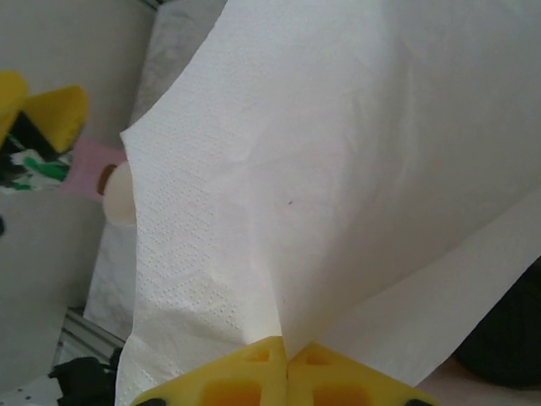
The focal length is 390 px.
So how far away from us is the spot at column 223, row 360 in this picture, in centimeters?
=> 7.8 cm
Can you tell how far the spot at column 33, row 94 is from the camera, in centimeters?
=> 76.6 cm
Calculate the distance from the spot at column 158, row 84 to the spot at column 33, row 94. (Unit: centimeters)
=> 23.5 cm
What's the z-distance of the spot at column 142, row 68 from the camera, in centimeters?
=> 93.5 cm
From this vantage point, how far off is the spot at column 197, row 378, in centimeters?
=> 7.1 cm
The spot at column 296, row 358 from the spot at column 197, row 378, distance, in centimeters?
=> 2.0 cm
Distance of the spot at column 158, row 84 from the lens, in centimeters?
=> 82.5 cm
